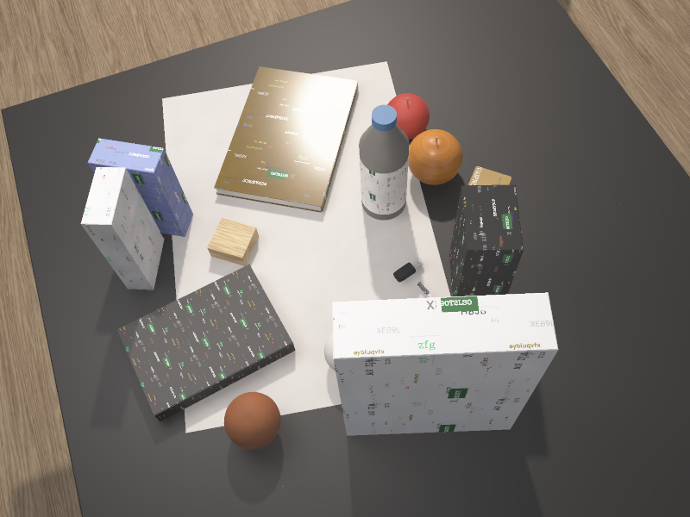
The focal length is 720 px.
Prompt: Can you tell me whether the point at (386, 319) or the plug near (408, 270) is closer to the camera? Return JSON.
Response: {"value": "point at (386, 319)"}

Prompt: Checking: how far is the point at (260, 326) from my camera right now (inches)? Return JSON.
Response: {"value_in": 36.1}

Prompt: How far off is the box near (123, 227) from the plug near (408, 270) (inches)? Return JSON.
Response: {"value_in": 14.4}

Prompt: What is the true 3D distance from the bottle near (384, 165) to the point at (260, 326) (inches)? Return JSON.
Response: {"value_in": 10.1}

Prompt: depth of the point at (315, 372)
I need it in inches. Return JSON.
Response: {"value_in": 35.9}

Prompt: How far away does the bottle near (384, 165) sit from the point where this was shot (inches)? Return JSON.
Response: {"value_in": 35.3}

Prompt: Tell me how far into the scene the box near (123, 227) sits, measured from the camera. I need it in inches. Return JSON.
Response: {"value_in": 33.9}

